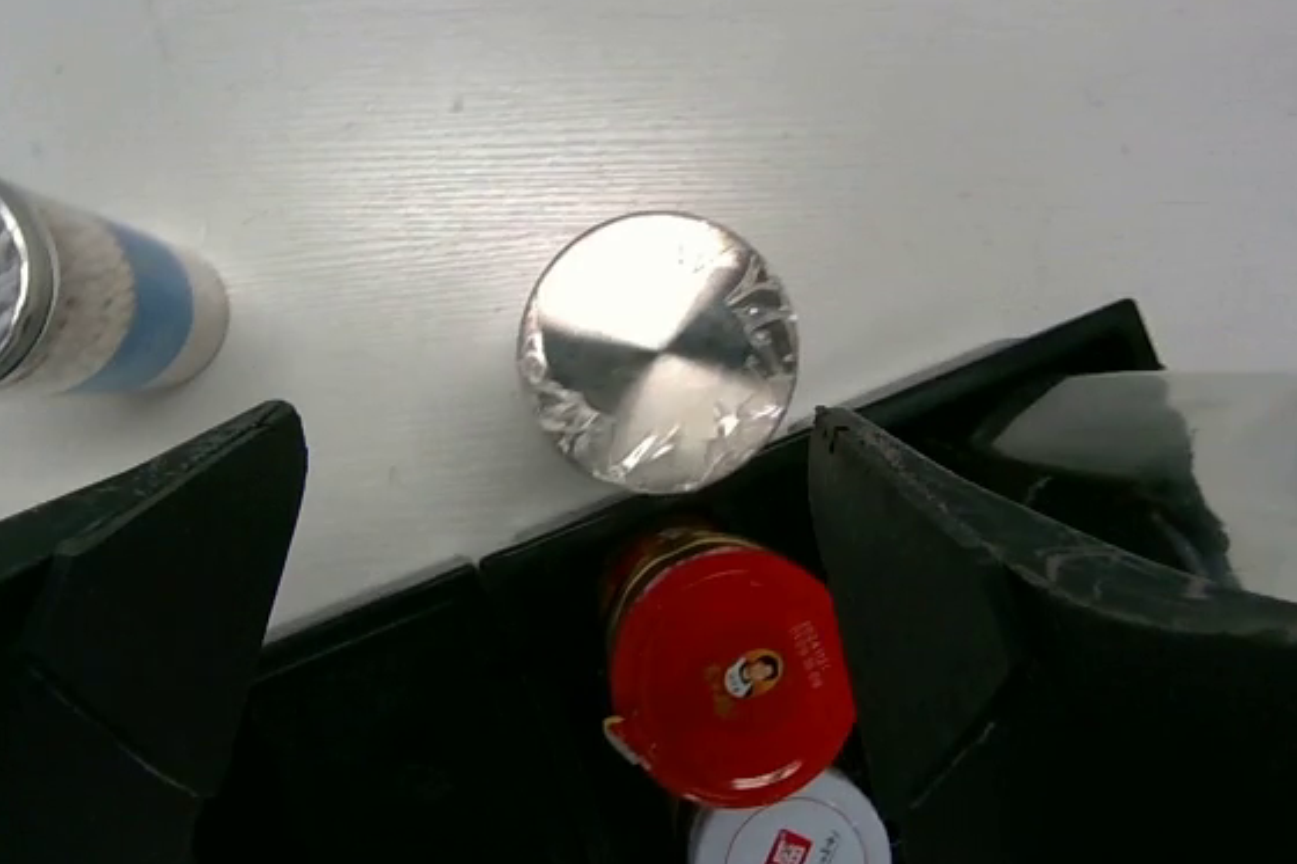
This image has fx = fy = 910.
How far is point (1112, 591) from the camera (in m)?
0.074
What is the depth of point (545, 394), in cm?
21.6
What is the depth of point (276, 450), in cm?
13.7
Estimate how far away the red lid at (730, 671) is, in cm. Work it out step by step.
True size ≈ 6.4 cm
Endpoints: (730, 550), (730, 807)
Size in pixels = 807 - 550 = 257 px
Depth = focal length · true size / size in pixels = 910 · 6.4 / 257 = 22.7 cm
